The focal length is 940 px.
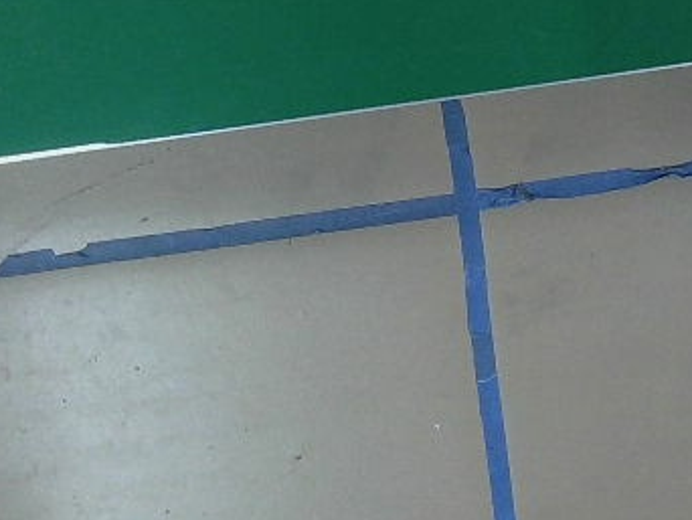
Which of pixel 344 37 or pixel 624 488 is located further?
pixel 624 488

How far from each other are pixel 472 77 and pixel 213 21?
0.101 meters

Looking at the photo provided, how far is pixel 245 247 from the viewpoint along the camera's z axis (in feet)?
1.437

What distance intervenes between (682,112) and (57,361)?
314mm

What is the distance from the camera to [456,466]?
1.493 ft

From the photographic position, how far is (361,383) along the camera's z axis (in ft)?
1.472

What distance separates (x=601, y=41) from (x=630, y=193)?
103 mm

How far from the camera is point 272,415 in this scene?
45.2 cm

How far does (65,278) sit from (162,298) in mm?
46

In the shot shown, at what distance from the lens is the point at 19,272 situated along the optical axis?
44.3cm

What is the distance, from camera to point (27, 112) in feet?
1.186

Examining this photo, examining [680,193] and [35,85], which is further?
[680,193]

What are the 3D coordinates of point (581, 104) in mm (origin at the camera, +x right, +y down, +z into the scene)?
(108, -72, 423)

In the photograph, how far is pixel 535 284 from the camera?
438mm

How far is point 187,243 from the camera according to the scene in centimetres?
43.8

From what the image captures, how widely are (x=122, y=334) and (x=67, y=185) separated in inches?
2.92

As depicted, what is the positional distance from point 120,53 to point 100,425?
0.188 m

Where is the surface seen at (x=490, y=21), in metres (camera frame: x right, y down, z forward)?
(0.055, -0.090, 0.349)

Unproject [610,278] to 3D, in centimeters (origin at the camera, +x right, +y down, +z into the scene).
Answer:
(12.4, 0.9, 43.7)

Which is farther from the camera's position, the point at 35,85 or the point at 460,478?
the point at 460,478

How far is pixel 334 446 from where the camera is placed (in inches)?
17.89
